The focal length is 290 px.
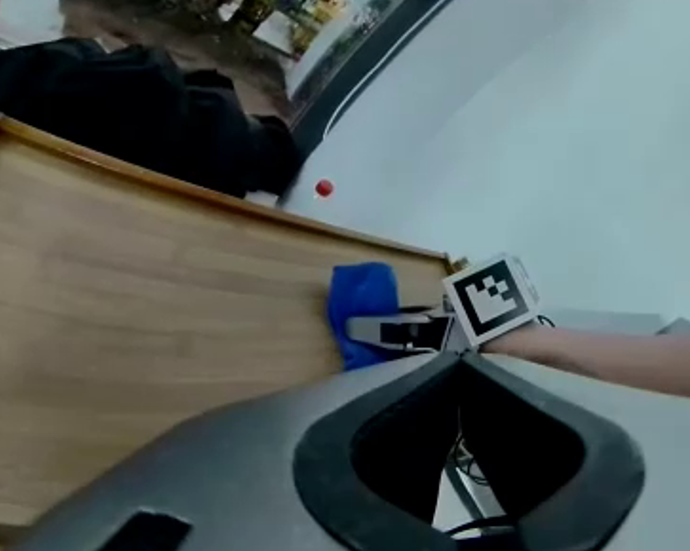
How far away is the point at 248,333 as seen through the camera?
27.6 centimetres

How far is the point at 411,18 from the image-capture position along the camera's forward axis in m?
0.419

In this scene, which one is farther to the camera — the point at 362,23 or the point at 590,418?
the point at 362,23

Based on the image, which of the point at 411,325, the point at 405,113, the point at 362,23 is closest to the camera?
the point at 411,325

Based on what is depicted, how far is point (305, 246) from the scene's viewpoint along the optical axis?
0.355m

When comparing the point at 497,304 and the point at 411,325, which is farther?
the point at 411,325

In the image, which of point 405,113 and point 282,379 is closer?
point 282,379

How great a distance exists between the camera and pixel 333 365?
30.9cm

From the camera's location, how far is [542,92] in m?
0.316

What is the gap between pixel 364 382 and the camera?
0.297 ft

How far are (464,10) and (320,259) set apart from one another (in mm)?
489

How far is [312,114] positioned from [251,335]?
57.9 centimetres

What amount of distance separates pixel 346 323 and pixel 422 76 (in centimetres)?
42.2

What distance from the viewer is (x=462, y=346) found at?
231mm

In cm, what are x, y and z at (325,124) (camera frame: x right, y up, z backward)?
(-5.9, 33.5, -61.2)

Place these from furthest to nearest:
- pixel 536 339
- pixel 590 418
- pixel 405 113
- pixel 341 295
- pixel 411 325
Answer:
pixel 405 113, pixel 341 295, pixel 411 325, pixel 536 339, pixel 590 418

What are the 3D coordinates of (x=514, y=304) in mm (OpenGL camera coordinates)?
(136, -30, -211)

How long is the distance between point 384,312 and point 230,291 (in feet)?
0.501

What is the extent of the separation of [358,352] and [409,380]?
0.730 ft

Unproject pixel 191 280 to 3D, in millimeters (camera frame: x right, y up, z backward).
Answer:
(-137, -7, -264)

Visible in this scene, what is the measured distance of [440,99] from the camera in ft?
1.252

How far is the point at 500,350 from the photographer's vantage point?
22.1 cm

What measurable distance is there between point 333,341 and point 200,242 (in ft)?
0.540
